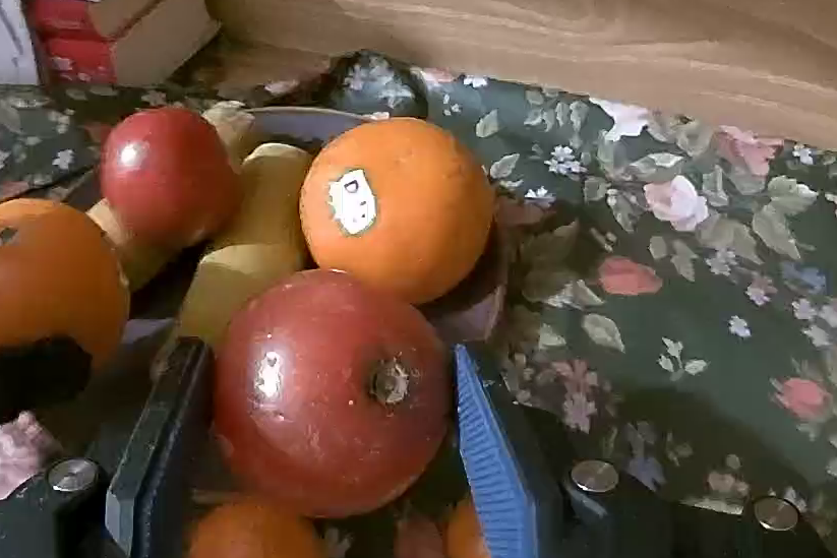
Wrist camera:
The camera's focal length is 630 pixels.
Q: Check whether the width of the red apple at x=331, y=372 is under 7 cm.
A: yes
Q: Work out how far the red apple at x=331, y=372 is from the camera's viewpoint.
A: 10.2 cm
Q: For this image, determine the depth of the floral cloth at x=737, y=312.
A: 20.9 cm
